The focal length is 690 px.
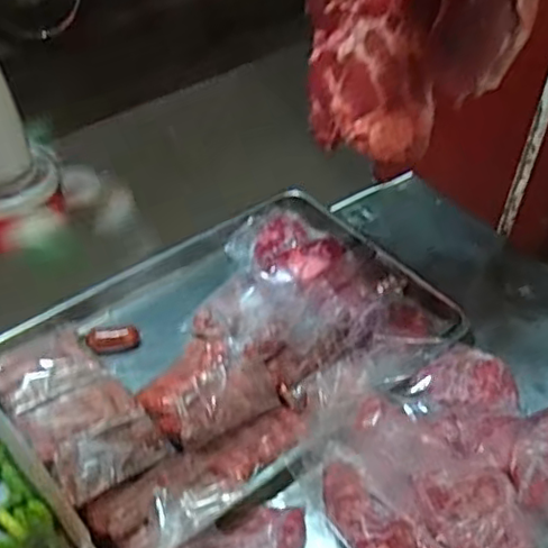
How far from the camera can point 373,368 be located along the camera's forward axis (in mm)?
856

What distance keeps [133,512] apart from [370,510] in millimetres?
248

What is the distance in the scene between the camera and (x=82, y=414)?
2.685 feet

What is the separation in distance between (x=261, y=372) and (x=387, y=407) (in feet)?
0.515

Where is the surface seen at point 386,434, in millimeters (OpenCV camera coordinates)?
(129, 185, 766)

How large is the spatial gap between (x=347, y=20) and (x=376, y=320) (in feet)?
1.243

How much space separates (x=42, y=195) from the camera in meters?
0.507

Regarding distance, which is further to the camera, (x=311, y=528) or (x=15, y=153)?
(x=311, y=528)

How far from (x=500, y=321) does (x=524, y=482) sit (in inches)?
12.72

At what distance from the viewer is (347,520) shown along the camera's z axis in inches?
28.48

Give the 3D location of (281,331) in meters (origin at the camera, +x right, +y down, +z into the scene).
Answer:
(0.010, 0.076, 0.850)

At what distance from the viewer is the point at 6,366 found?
0.874 meters

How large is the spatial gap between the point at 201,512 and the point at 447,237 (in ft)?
2.018

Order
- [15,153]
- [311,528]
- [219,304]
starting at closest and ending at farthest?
[15,153] < [311,528] < [219,304]

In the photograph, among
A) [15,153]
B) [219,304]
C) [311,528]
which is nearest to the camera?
[15,153]

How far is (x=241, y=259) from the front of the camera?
1036mm

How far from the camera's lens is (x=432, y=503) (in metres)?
0.697

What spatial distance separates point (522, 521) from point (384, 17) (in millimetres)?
536

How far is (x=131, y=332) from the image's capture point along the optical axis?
0.925 m

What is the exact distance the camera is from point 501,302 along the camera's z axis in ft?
3.327

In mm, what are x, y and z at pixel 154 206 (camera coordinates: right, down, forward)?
(-386, -205, 2320)

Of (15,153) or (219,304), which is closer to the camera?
(15,153)
